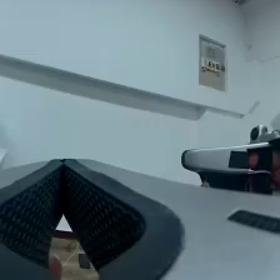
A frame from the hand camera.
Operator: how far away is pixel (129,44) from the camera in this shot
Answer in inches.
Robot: roughly 62.3 in
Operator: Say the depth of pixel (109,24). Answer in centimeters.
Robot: roughly 145.8 cm
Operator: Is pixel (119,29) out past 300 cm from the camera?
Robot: no
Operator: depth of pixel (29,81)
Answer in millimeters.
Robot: roughly 1329 mm
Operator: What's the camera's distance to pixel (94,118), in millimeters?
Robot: roughly 1655 mm
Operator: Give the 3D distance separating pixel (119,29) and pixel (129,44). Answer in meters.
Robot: roughly 0.166 m
